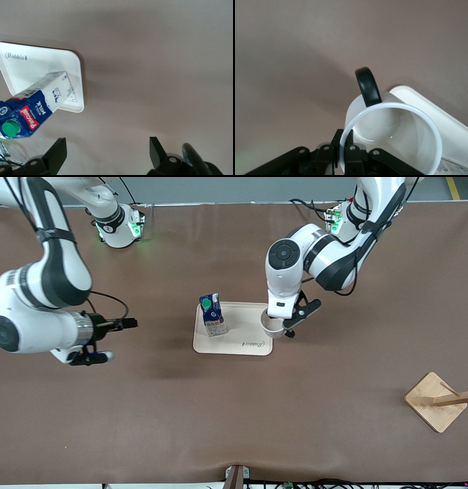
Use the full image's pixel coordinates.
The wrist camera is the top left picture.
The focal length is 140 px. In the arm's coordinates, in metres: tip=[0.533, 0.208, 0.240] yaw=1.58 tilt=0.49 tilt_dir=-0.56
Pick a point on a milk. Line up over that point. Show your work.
Milk: pixel (33, 109)
Going straight down, the gripper lands at: (138, 66)
Error right in the image: about -0.210 m
Error up in the image: about -0.066 m
Image right, in the arm's axes = (cos(yaw), sin(yaw)) = (cos(1.58), sin(1.58)) = (-0.009, 1.000)
Image up, in the arm's axes = (-sin(yaw), cos(yaw)) = (-1.000, -0.009)
Move = error right * image right + error up * image up = -0.210 * (-0.009, 1.000) + (-0.066) * (-1.000, -0.009) = (0.068, -0.209) m
Goal = tip + move = (0.533, 0.208) + (0.068, -0.209) = (0.601, -0.001) m
Distance to move = sqrt(0.068^2 + (-0.209)^2) = 0.220 m
Already lined up (within 0.02 m)? 0.220 >= 0.02, so no
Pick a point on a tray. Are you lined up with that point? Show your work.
Tray: pixel (40, 65)
Going straight down, the gripper lands at: (138, 66)
Error right in the image: about -0.300 m
Error up in the image: about -0.022 m
Image right, in the arm's axes = (cos(yaw), sin(yaw)) = (cos(1.58), sin(1.58)) = (-0.009, 1.000)
Image up, in the arm's axes = (-sin(yaw), cos(yaw)) = (-1.000, -0.009)
Move = error right * image right + error up * image up = -0.300 * (-0.009, 1.000) + (-0.022) * (-1.000, -0.009) = (0.025, -0.300) m
Goal = tip + move = (0.533, 0.208) + (0.025, -0.300) = (0.558, -0.092) m
Distance to move = sqrt(0.025^2 + (-0.300)^2) = 0.301 m
Lined up (within 0.02 m)? 0.301 >= 0.02, so no
